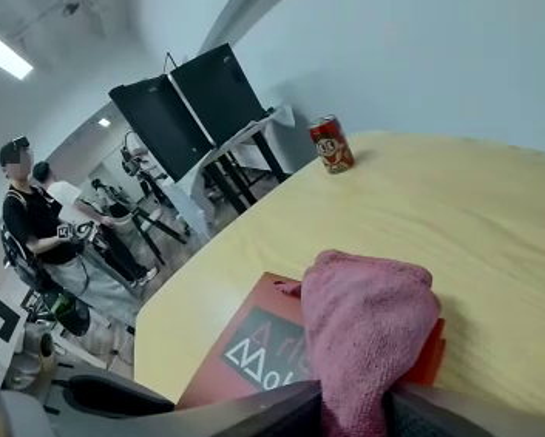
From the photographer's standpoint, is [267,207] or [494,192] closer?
[494,192]

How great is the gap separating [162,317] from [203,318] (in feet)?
0.383

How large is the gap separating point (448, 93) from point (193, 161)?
1151mm

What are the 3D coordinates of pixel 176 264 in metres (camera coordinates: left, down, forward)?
(1.031, 0.458, 2.543)

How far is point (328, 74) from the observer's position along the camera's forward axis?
1169 millimetres

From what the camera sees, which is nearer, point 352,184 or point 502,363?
point 502,363

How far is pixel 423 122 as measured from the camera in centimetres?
84.2

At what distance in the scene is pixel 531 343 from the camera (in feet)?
0.230

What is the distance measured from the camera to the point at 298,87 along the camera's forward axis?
57.03 inches

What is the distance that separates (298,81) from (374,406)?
163.7 centimetres

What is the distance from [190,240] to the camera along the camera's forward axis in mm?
2825

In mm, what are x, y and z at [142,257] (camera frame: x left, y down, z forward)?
(1901, 491, 3424)

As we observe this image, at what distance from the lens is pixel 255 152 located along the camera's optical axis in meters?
2.822

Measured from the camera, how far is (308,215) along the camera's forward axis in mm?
338

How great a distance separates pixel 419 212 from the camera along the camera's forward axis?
21.8 centimetres

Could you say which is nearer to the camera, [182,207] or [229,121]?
[229,121]

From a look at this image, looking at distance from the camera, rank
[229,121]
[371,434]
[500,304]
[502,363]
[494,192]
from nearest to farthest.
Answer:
[371,434]
[502,363]
[500,304]
[494,192]
[229,121]

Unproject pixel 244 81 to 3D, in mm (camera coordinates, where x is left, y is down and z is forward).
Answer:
(197, -790, 1355)

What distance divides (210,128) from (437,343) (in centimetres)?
144.3

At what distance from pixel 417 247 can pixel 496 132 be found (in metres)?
0.813

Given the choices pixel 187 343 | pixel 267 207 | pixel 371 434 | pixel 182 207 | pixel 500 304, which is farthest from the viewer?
pixel 182 207

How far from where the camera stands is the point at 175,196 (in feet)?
5.306

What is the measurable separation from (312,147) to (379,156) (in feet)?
4.761
